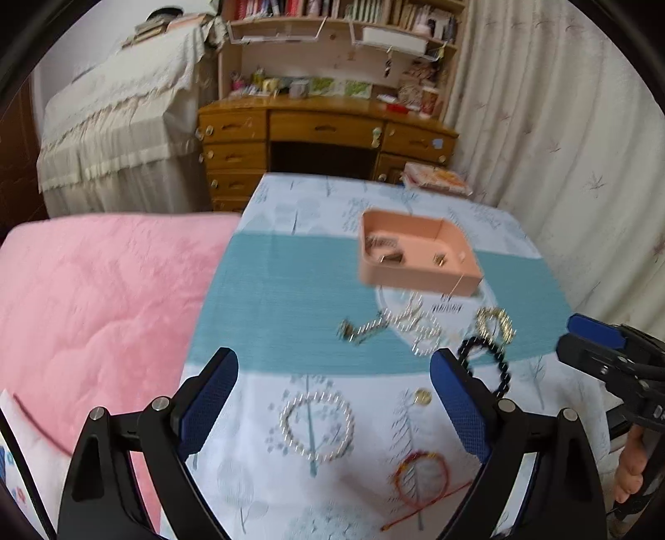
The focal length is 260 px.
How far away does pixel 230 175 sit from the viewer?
1.116 meters

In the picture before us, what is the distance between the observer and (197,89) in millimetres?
847

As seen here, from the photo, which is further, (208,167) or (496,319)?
(208,167)

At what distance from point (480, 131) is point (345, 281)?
973 mm

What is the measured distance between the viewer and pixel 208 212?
1327mm

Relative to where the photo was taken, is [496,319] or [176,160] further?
[176,160]

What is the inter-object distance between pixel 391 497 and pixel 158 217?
0.813 metres

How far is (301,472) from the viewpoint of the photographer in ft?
0.621

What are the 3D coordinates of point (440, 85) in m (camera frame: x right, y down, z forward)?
(0.603, -1.078, 0.996)

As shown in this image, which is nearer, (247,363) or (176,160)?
(247,363)

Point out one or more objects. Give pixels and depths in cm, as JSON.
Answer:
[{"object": "tablecloth", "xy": [274, 299], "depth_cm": 31.8}]

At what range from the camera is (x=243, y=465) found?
0.610 ft

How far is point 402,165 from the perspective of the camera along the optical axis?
3.467 ft

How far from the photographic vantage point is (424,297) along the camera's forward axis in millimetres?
344

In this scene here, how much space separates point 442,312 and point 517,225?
44.2 cm

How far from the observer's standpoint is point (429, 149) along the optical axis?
3.224 ft

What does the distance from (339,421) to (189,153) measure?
1.310 metres

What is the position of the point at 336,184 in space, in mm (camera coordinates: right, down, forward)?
(13, -213, 531)
